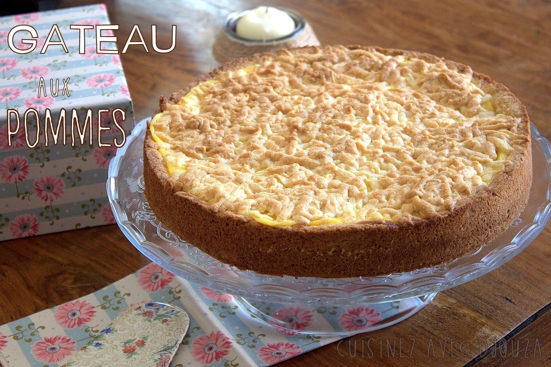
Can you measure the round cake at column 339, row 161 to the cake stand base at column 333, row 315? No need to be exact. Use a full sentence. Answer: In the real scene, the round cake at column 339, row 161 and the cake stand base at column 333, row 315 are separated by 4 inches, point to point.
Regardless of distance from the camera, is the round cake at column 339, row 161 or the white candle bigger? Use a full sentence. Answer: Of the two objects, the round cake at column 339, row 161 and the white candle, the larger is the round cake.
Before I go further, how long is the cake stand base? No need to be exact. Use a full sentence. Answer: A ruler laid along the cake stand base would read about 5 inches.
